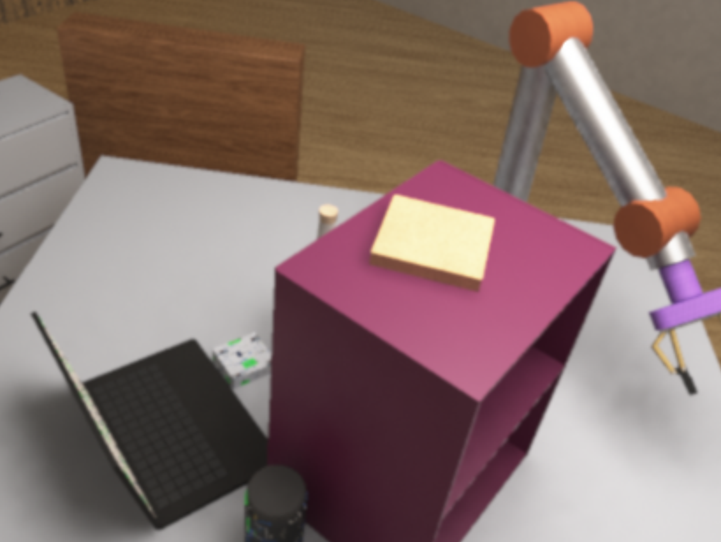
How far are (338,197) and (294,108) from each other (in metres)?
0.448

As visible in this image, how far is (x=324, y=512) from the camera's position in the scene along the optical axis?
1.035 m

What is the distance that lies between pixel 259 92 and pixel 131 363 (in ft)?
3.319

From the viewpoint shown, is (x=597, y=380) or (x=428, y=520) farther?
(x=597, y=380)

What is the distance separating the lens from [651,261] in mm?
1131

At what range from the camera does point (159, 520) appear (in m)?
1.058

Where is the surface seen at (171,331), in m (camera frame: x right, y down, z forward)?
(-0.351, 0.112, 1.353)

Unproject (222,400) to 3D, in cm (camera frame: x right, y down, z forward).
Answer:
(-23.3, 21.8, 123.1)

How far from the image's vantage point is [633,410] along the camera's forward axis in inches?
52.14

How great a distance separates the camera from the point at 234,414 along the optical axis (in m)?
1.212

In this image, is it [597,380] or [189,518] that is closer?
[189,518]

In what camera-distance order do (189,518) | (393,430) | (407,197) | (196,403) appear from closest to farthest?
(393,430) → (407,197) → (189,518) → (196,403)

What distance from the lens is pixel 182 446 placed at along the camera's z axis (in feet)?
3.790

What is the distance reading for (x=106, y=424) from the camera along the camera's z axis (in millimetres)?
1170

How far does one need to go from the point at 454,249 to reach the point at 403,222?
74mm

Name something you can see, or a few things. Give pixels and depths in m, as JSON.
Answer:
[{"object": "laptop", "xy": [169, 428], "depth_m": 1.177}, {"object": "jar", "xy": [275, 518], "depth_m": 0.933}, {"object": "box", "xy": [433, 243], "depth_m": 0.864}]

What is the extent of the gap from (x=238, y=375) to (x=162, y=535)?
29.5 cm

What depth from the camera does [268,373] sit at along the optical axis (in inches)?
51.06
